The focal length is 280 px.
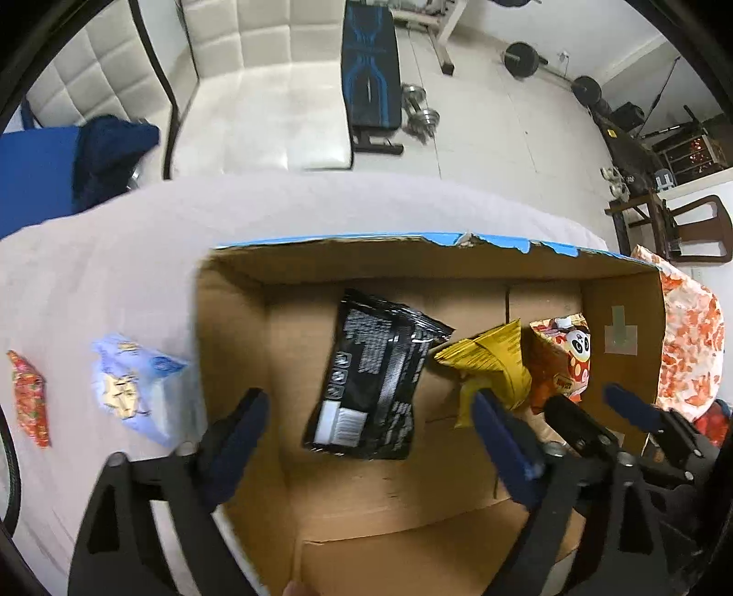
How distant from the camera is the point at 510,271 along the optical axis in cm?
17.9

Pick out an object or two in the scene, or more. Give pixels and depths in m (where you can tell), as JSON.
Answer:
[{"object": "light blue packet", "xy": [138, 390], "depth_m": 0.153}, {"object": "black snack bag", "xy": [376, 376], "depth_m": 0.187}, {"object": "red panda-print bag", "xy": [568, 362], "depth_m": 0.183}, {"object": "small red packet", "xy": [30, 399]}, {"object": "yellow bag", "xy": [500, 362], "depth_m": 0.179}, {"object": "cardboard box", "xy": [238, 321], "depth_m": 0.137}]

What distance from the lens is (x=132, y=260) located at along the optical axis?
0.580 ft

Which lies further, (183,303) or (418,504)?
(418,504)

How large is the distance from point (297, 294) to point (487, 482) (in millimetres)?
256

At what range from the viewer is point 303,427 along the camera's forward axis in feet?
0.654

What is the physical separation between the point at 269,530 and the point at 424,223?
10.23 inches

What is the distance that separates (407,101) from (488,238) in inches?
48.16

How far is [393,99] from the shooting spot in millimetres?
885

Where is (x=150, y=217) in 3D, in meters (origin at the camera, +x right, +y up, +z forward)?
(-0.191, 0.081, 0.180)

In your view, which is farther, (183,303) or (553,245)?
(183,303)

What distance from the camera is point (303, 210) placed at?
208 mm

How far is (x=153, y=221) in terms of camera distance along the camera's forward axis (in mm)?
181

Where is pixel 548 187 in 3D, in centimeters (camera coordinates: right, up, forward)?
(95.0, 65.7, 116.3)

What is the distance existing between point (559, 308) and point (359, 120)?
99.9 centimetres

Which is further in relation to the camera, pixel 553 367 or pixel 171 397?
pixel 553 367

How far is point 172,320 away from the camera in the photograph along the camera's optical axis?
0.605 feet

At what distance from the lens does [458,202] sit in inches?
9.37
